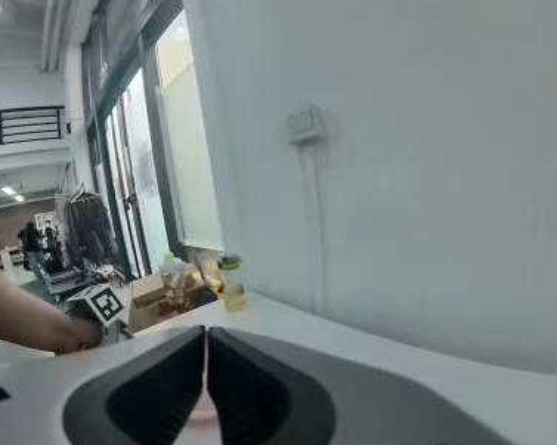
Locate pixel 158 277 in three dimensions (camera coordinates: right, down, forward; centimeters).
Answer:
(-48.7, 23.8, 82.7)

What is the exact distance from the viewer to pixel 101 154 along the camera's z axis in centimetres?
229.0

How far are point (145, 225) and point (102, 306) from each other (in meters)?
1.916

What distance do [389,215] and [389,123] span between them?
0.195 m

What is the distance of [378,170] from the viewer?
499mm

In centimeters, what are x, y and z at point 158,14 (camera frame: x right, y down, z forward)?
(-75.7, -155.9, 110.3)

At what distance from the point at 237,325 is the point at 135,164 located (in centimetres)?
194.8

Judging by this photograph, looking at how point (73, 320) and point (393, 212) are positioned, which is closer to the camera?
point (73, 320)

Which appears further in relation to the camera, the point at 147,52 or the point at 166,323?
the point at 147,52

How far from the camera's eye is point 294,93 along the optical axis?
21.92 inches

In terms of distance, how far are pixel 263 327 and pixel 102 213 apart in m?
2.915

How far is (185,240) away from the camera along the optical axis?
1579mm

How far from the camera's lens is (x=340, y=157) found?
0.539 metres

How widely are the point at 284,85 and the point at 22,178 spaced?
558.1 centimetres

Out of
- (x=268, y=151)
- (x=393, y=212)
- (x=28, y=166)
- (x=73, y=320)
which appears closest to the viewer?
(x=73, y=320)

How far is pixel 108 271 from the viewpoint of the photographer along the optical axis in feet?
7.816

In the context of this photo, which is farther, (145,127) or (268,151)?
(145,127)

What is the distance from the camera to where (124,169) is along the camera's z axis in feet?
6.315

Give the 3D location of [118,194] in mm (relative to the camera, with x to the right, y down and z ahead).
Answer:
(-1923, -346, 2247)

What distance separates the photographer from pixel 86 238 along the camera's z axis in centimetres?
208.3

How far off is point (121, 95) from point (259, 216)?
2316mm

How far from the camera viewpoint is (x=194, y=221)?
1459 mm

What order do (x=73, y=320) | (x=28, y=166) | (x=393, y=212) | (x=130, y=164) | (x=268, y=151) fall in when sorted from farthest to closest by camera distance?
(x=28, y=166)
(x=130, y=164)
(x=268, y=151)
(x=393, y=212)
(x=73, y=320)
